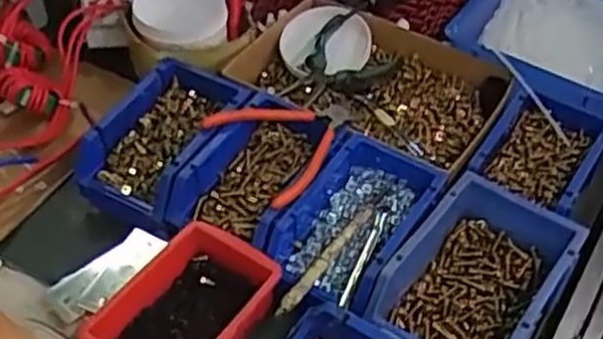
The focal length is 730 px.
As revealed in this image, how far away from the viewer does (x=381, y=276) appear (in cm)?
57.3

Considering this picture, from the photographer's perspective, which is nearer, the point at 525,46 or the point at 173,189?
the point at 173,189

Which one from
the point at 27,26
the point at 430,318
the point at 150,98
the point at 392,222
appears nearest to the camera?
the point at 430,318

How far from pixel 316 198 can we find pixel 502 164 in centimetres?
18.1

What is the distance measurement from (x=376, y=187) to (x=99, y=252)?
0.869 ft

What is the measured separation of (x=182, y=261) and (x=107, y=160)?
13.0 cm

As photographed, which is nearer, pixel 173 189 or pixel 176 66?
pixel 173 189

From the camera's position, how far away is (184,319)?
616mm

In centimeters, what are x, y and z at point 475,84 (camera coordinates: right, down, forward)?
(18.7, -9.2, 78.3)

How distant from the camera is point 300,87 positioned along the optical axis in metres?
0.770

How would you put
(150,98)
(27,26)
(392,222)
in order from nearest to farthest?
(392,222) → (150,98) → (27,26)

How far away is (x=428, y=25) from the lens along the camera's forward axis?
0.895 m

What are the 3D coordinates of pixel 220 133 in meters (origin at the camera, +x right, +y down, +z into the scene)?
(-0.076, -0.033, 0.703)

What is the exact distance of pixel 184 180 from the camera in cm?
66.3

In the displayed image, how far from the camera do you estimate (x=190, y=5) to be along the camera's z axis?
78.7 cm

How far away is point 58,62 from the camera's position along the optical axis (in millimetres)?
826

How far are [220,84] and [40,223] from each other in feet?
0.724

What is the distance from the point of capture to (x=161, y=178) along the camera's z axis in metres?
0.675

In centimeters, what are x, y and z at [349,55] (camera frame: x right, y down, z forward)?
(5.3, -12.2, 79.6)

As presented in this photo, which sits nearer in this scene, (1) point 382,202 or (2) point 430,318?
(2) point 430,318

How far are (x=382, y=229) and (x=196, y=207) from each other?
175 millimetres

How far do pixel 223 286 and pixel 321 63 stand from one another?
28.1 cm

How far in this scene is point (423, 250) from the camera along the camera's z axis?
2.052 ft
